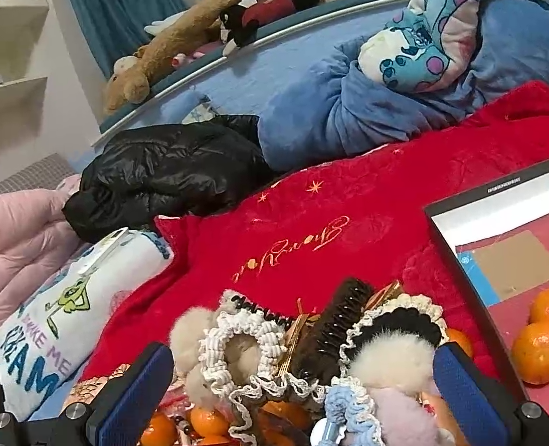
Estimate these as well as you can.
depth to the spot at pixel column 338, row 169 (m): 0.572
the spot at pixel column 537, row 301 depth (from camera) (m): 0.145
the spot at pixel column 114, row 172 depth from viewpoint (m): 0.754
spatial distance the spot at pixel column 395, row 358 to the spot at pixel column 338, row 169 (m): 0.461
nearer item, the spot at pixel column 342, row 102 vs the spot at pixel column 60, row 403: spot at pixel column 60, row 403
